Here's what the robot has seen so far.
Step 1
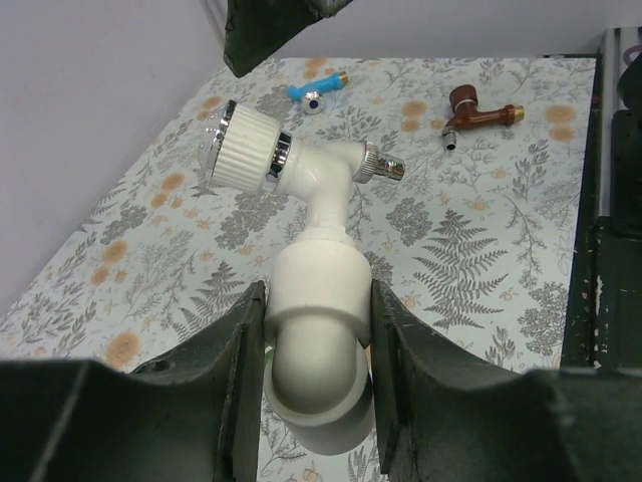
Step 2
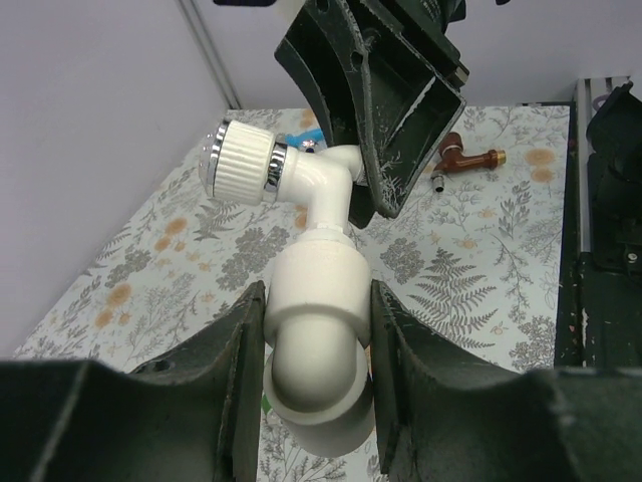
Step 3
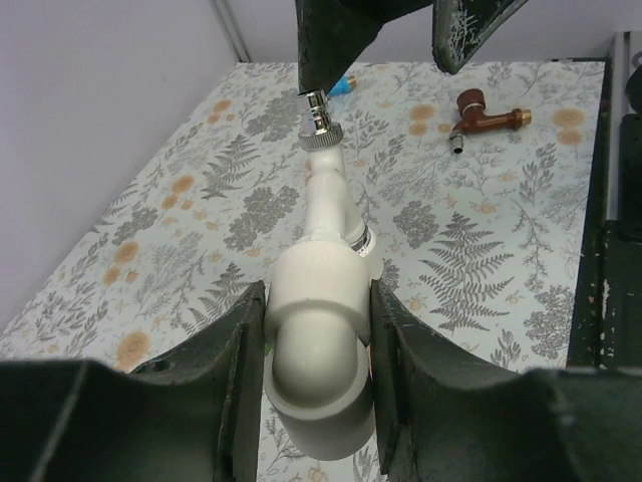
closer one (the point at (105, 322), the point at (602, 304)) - the point at (602, 304)
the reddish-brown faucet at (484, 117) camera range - 54.2 centimeters
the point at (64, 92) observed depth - 59.5 centimeters
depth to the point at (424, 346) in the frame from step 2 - 8.8 centimeters
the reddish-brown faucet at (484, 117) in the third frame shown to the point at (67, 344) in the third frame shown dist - 64.5 centimeters
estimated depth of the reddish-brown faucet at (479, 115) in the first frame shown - 53.7 centimeters
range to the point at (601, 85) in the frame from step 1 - 54.6 centimeters
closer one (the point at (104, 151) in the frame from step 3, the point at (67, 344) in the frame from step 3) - the point at (67, 344) in the frame from step 3
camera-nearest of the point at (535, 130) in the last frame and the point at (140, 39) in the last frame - the point at (535, 130) in the last frame
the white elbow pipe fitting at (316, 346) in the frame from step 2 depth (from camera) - 11.4 centimeters
